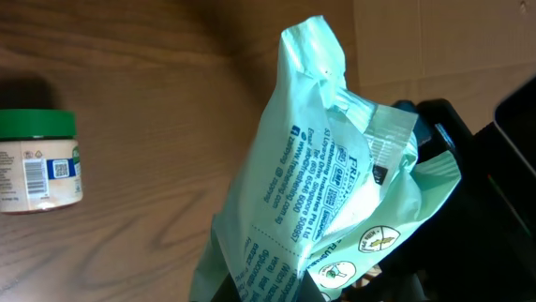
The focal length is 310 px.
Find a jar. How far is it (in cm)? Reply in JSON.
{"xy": [28, 135], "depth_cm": 23.9}
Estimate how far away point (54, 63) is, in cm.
30.5
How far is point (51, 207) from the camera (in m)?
0.25
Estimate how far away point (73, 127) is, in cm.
27.3
